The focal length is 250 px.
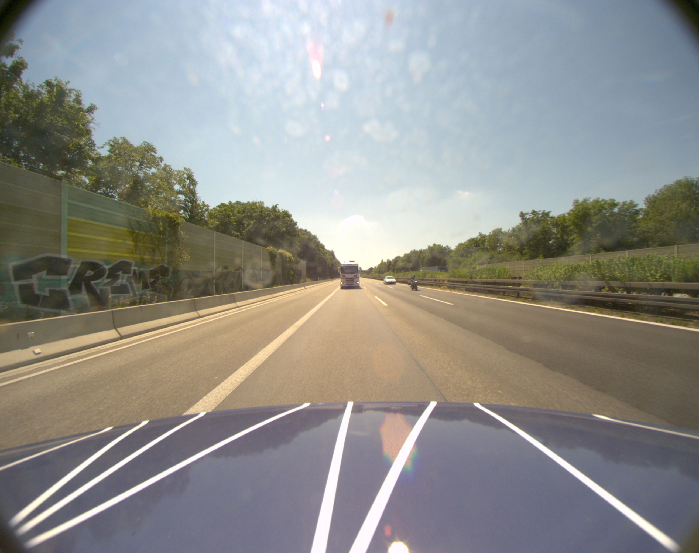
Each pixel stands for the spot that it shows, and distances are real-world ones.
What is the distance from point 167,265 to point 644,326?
1797 cm

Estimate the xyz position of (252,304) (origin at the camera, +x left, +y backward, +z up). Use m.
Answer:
(6.32, -15.83, -1.60)

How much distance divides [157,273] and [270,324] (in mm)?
6058

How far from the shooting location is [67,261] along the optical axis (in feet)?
24.8

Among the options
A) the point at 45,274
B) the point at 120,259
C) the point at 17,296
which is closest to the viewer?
the point at 17,296

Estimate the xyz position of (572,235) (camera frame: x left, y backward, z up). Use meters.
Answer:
(-38.68, -42.92, 7.63)

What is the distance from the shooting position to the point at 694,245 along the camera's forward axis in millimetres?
21556

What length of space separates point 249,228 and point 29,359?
3165 cm

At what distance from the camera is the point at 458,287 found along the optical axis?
24.7m

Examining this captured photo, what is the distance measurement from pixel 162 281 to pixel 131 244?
205 cm

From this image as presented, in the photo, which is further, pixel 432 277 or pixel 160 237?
pixel 432 277

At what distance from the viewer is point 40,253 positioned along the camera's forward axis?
6887mm

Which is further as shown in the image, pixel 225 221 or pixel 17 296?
pixel 225 221

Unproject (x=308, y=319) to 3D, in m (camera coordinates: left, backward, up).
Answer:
(1.74, -9.96, -1.63)

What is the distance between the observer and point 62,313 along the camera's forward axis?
742 centimetres

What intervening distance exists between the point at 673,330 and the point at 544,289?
24.0 ft

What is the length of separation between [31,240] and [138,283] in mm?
3459

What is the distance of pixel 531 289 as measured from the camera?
14.6 meters

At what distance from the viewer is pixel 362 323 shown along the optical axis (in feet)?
29.2

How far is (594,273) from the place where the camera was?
10073 mm

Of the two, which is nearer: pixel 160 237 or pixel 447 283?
pixel 160 237

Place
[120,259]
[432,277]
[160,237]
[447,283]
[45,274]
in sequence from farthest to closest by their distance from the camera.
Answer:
[432,277] → [447,283] → [160,237] → [120,259] → [45,274]

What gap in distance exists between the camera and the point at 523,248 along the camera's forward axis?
54.8 meters
